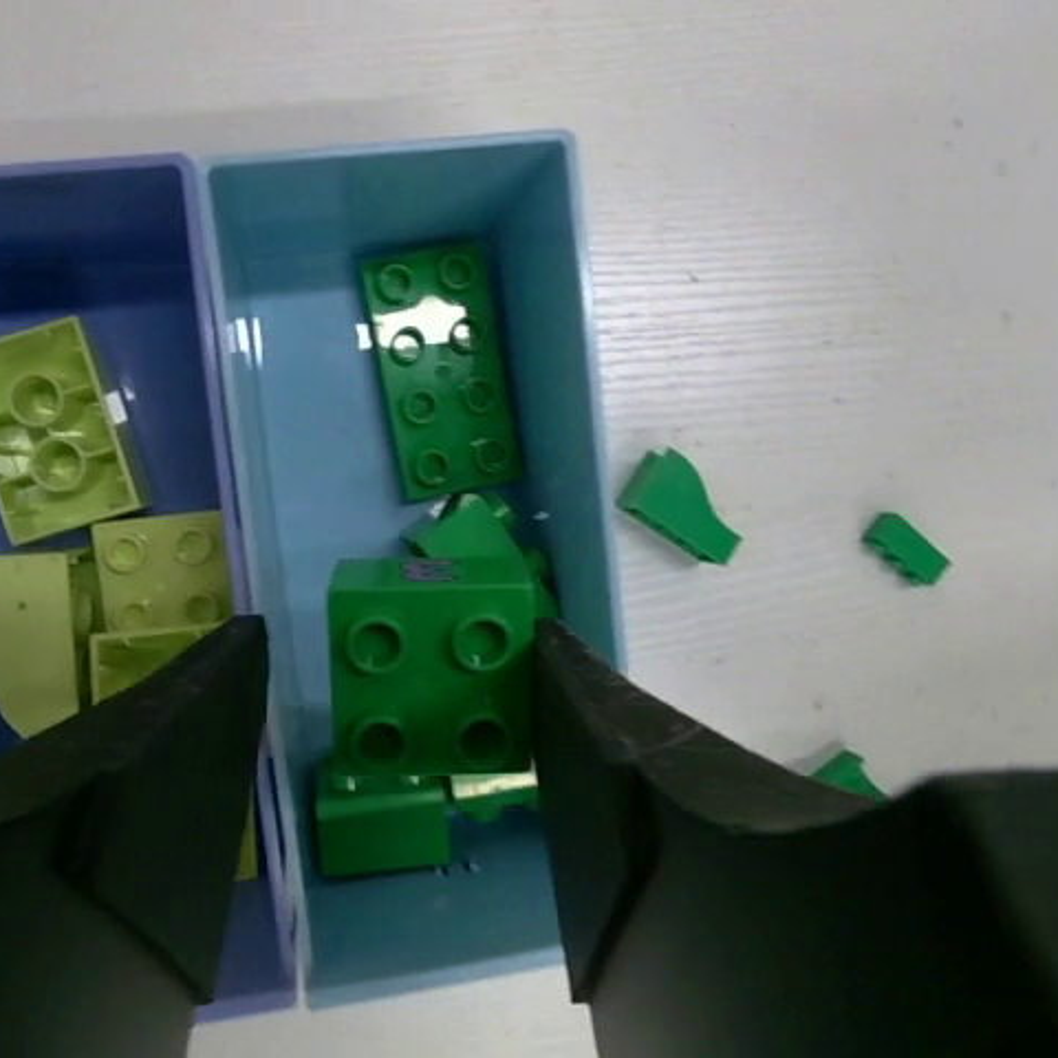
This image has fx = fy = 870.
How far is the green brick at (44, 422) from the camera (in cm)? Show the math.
True span ~ 4.7 cm
Endpoints: (15, 335), (79, 525)
Apparent span = sqrt((79 - 15)**2 + (525 - 335)**2) = 200 px
Depth = focal length * true span / apparent span = 870 * 4.7 / 200 = 20.4 cm
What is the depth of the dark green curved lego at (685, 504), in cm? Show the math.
True span ~ 3.4 cm
Endpoints: (636, 472), (739, 540)
Apparent span = sqrt((739 - 636)**2 + (540 - 472)**2) = 123 px
Depth = focal length * true span / apparent span = 870 * 3.4 / 123 = 24.0 cm
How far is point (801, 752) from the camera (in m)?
0.257
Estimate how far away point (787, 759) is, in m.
0.257
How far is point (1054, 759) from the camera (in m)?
0.268
